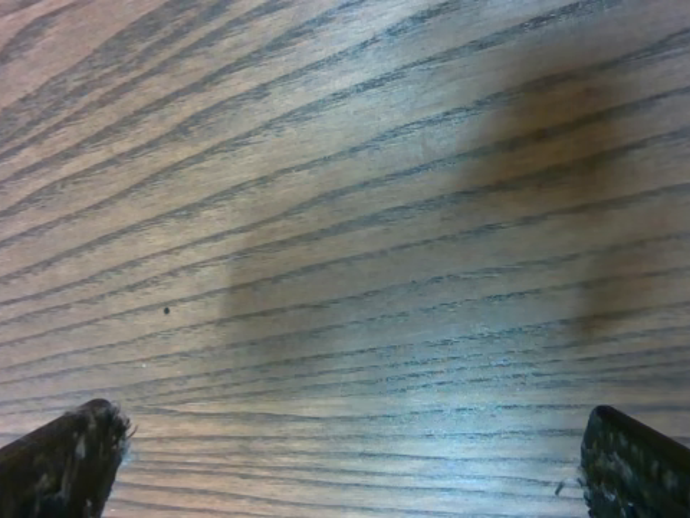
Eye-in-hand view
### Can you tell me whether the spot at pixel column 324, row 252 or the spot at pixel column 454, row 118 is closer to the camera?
the spot at pixel column 454, row 118

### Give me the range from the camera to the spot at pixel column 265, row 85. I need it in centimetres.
11.2cm

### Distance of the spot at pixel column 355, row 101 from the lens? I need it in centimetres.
10.8cm

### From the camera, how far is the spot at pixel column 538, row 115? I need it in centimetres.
9.8cm

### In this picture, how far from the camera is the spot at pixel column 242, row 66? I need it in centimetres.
11.2cm

